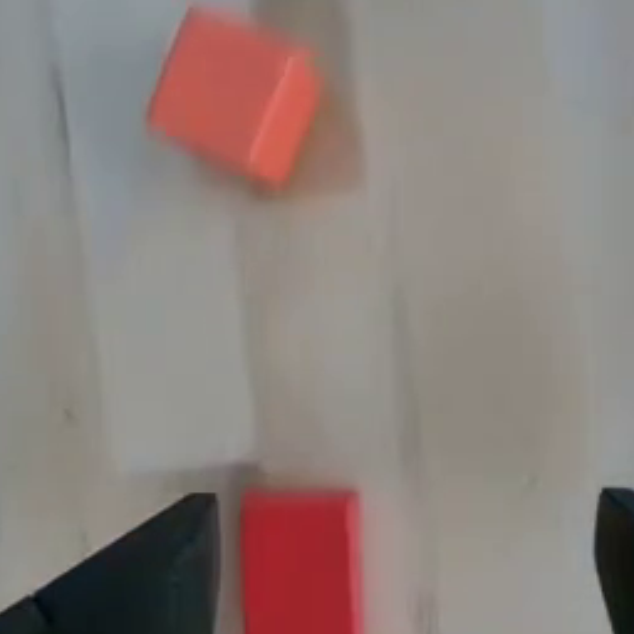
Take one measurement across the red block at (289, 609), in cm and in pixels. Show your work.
Physical size ≈ 3.1 cm
Edge pixels: (243, 612), (359, 606)
Apparent size = sqrt((359 - 243)^2 + (612 - 606)^2) = 116 px
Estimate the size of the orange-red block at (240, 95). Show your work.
Physical size ≈ 3.8 cm
Edge pixels: (164, 64), (308, 124)
Apparent size = sqrt((308 - 164)^2 + (124 - 64)^2) = 156 px
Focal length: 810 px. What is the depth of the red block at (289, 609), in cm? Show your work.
Distance = focal length * physical size / apparent size = 810 * 3.1 / 116 = 21.6 cm
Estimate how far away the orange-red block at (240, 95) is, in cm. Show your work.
Distance = focal length * physical size / apparent size = 810 * 3.8 / 156 = 19.7 cm
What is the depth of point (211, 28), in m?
0.193
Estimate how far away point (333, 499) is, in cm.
21.1
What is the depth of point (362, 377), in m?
0.217
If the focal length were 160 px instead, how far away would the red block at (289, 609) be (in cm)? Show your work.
Distance = focal length * physical size / apparent size = 160 * 3.1 / 116 = 4.3 cm
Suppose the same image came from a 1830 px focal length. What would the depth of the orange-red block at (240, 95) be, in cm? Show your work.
Distance = focal length * physical size / apparent size = 1830 * 3.8 / 156 = 44.6 cm
